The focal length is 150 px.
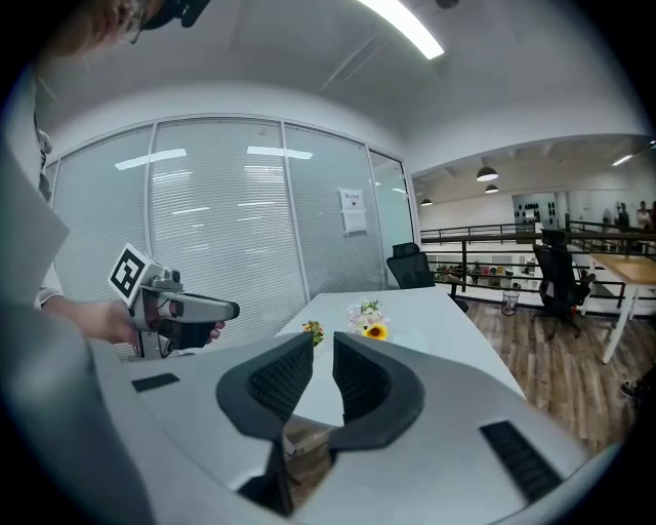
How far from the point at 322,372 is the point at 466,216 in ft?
19.62

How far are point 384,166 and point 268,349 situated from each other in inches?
99.02

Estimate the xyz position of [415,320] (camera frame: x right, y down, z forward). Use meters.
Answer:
(0.464, 0.320, 0.711)

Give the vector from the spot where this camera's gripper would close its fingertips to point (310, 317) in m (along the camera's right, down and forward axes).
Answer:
(-0.100, 0.327, 0.865)

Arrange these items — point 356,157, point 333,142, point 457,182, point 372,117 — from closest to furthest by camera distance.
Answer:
point 333,142 → point 356,157 → point 372,117 → point 457,182

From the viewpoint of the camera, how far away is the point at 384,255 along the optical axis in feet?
6.19

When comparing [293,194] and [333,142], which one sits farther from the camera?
[333,142]

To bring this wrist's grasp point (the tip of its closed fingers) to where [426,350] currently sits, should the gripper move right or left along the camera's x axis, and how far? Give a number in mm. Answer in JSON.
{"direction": "right", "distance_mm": 402}

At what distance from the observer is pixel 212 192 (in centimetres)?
90.5

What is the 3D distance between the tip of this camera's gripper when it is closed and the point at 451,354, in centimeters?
64.9

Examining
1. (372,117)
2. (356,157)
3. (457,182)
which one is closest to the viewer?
(356,157)

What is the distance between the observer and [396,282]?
198.3 centimetres

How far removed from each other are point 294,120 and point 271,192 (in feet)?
2.70

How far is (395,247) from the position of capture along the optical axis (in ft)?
5.78

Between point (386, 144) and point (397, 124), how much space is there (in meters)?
0.83

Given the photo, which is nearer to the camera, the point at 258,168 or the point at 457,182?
the point at 258,168

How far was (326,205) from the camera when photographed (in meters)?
1.41

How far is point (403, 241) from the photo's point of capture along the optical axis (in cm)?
215.6

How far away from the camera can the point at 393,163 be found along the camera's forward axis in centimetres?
211.0

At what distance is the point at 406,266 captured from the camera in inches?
65.82

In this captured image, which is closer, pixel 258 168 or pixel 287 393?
pixel 287 393

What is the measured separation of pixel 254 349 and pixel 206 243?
3.747ft

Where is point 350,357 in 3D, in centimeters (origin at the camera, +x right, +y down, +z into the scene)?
(1.5, 6.1, 8.6)

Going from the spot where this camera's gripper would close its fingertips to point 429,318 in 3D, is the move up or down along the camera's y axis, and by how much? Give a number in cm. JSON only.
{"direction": "down", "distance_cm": 25.5}

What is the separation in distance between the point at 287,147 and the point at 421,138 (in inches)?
88.88

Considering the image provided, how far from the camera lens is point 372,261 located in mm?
1769

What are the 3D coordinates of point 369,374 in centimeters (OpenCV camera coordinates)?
(2.2, 6.0, 6.8)
